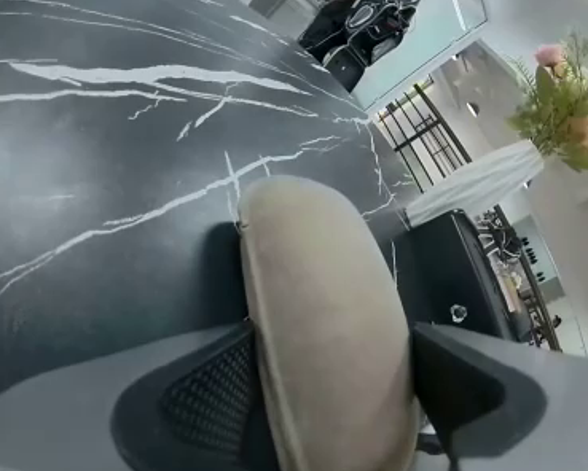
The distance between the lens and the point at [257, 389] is 9 cm.
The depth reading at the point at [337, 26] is 100 cm.
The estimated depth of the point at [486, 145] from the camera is 310 cm.
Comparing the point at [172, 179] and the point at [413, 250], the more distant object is the point at [413, 250].
